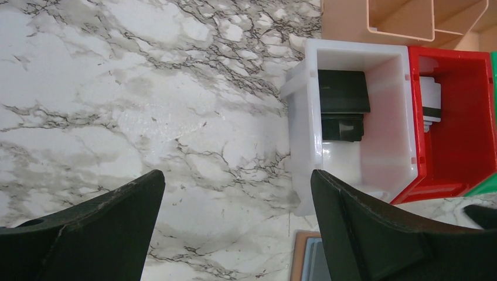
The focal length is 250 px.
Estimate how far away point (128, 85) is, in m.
0.274
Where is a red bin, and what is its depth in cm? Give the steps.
Position in the image: (468, 170)
Edge pixels: (443, 197), (456, 51)
Size in the image = √((456 − 443)² + (197 − 51)²) = 147 px
True size ≈ 18.1 cm
Distance from the camera = focal length × true size / size in the image = 250 × 18.1 / 147 = 30.8 cm
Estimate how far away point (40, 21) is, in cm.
25.7
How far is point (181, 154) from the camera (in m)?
0.283
